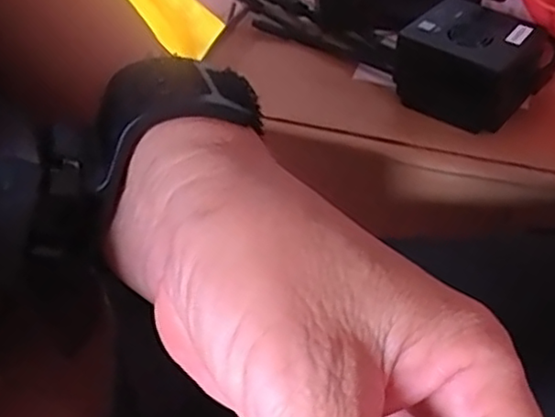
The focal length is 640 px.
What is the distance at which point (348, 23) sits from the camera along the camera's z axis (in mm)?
502

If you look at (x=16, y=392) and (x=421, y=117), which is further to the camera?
(x=421, y=117)

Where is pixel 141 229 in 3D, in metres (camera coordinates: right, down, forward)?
(-0.034, 0.006, 0.169)

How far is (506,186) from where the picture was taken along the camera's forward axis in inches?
15.67

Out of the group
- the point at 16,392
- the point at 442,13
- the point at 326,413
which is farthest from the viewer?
the point at 442,13

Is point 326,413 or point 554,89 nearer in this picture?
point 326,413

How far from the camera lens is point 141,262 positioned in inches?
6.80

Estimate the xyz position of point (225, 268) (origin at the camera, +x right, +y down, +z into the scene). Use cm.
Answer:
(-1.0, 1.2, 13.2)

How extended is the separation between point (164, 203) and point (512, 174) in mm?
291

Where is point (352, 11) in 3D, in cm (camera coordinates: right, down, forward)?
(5.8, -15.0, 50.0)

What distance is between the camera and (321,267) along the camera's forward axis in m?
0.130

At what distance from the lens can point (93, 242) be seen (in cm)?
18.1

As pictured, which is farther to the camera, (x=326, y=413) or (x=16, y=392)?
(x=16, y=392)

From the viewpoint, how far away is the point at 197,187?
0.148 metres

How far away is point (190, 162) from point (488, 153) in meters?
0.290

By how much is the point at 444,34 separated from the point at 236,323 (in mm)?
340

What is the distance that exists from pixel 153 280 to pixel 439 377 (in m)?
0.076

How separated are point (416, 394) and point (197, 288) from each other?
0.169ft

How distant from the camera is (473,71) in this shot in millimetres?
392

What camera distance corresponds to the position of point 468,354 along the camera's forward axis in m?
0.130

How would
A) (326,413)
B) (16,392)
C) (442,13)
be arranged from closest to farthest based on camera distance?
1. (326,413)
2. (16,392)
3. (442,13)

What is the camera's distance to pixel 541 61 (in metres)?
0.423

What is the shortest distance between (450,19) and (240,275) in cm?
35.3
